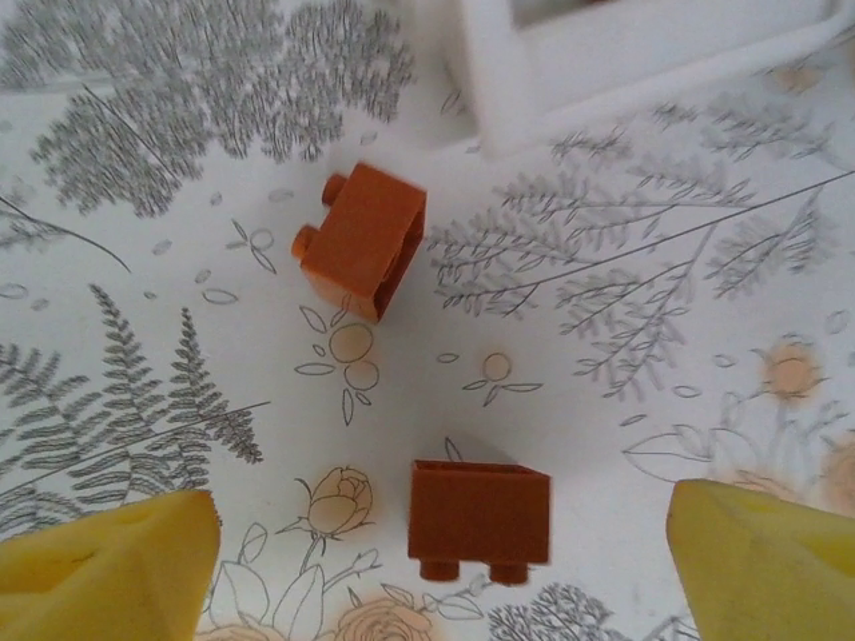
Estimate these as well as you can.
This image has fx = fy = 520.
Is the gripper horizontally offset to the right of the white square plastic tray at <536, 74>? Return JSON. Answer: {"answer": false}
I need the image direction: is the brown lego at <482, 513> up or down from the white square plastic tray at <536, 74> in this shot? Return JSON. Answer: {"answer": "down"}
